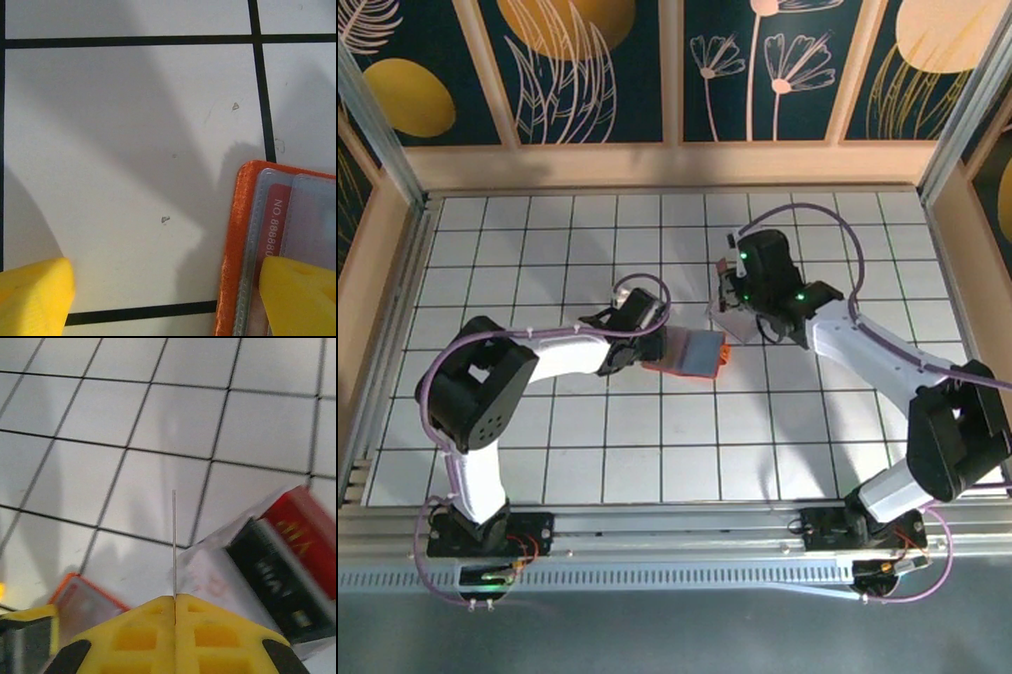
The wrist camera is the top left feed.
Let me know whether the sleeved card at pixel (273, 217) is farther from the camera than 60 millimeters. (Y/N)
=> Y
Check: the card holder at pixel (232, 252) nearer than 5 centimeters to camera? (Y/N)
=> N
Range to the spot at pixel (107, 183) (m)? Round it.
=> Approx. 0.10 meters
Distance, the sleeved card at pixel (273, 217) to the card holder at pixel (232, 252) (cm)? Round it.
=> Approx. 2 centimeters
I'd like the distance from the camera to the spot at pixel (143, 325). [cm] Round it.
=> Approx. 9 centimeters
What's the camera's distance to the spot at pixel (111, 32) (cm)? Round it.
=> Approx. 11 centimeters
